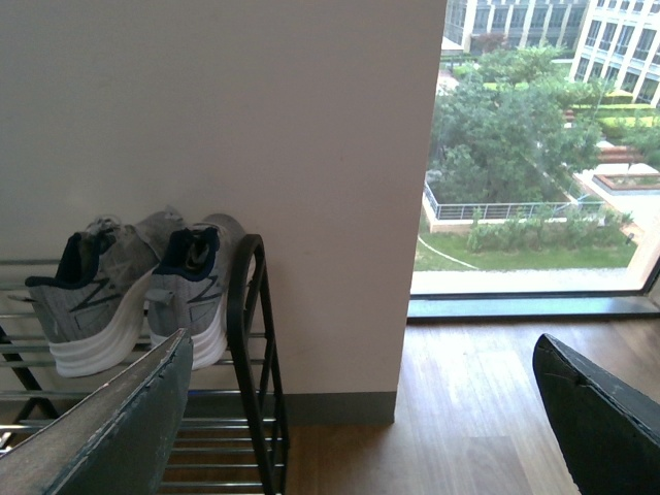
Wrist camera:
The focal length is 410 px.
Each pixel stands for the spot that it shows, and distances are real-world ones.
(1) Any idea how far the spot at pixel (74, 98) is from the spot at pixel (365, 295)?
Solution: Roughly 496 millimeters.
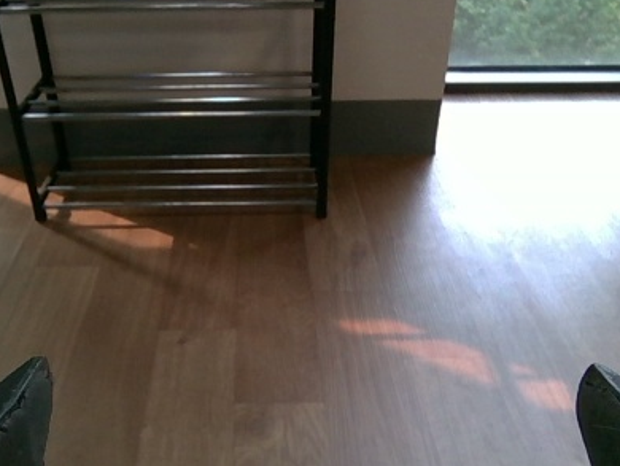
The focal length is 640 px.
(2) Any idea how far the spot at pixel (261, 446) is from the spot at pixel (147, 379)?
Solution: Roughly 172 millimeters.
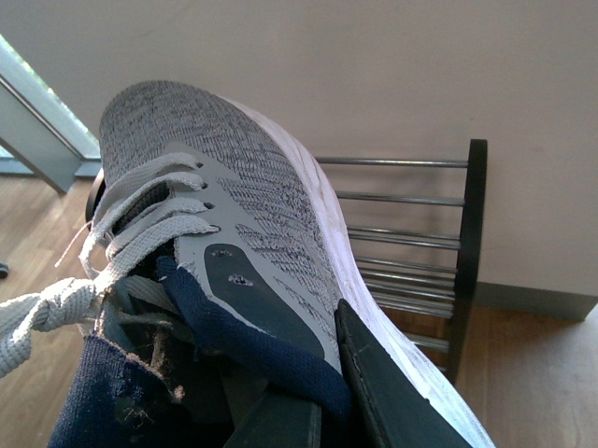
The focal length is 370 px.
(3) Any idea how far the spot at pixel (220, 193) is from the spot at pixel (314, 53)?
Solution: Roughly 346 millimeters.
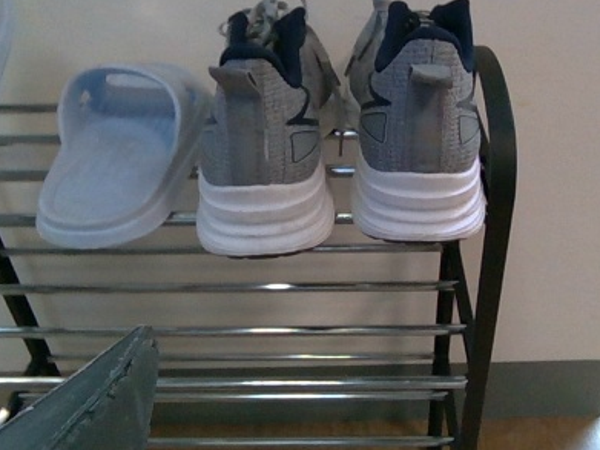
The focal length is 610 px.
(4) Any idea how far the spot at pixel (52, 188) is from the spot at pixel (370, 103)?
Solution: Roughly 215 millimeters.
